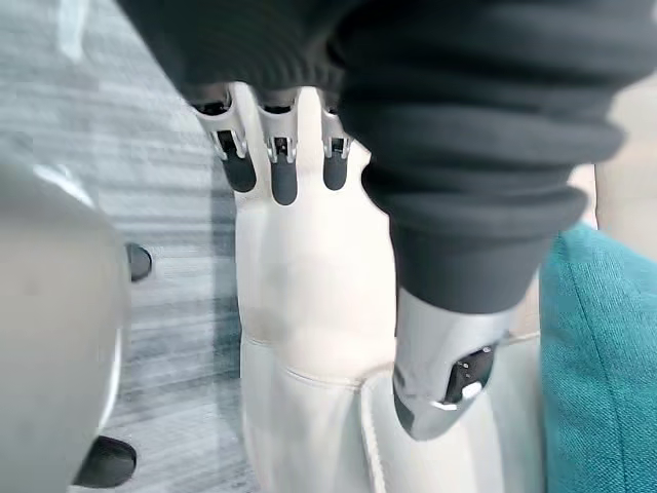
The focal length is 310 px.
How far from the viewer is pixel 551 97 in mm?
47

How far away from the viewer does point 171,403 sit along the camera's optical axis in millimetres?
572

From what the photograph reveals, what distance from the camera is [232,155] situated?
147 millimetres

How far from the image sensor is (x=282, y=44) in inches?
2.50

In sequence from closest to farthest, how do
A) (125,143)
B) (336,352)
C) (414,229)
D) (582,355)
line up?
1. (414,229)
2. (582,355)
3. (336,352)
4. (125,143)

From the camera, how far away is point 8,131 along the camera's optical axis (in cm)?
46.9

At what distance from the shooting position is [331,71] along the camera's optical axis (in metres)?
0.07

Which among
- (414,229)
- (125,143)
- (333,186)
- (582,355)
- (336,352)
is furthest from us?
(125,143)

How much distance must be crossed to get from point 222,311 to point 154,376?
157mm

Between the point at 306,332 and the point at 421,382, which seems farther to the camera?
the point at 306,332

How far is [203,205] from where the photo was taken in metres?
0.61

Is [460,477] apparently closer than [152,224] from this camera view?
Yes

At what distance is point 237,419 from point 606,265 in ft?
2.15

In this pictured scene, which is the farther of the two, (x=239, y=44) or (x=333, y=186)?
(x=333, y=186)

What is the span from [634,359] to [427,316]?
23.1cm

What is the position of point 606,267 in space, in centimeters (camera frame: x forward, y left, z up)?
(23.3, -20.4, -1.1)

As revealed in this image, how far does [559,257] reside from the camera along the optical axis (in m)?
0.26

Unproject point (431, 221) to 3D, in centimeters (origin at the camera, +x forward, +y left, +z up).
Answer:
(5.6, -1.7, 0.6)

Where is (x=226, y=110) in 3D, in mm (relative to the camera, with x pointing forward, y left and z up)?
(119, 42, 55)

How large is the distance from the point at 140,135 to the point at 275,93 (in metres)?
0.57

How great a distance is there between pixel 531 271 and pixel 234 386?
0.67 metres

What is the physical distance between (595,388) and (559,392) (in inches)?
1.04

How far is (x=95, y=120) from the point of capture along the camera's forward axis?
52.7cm
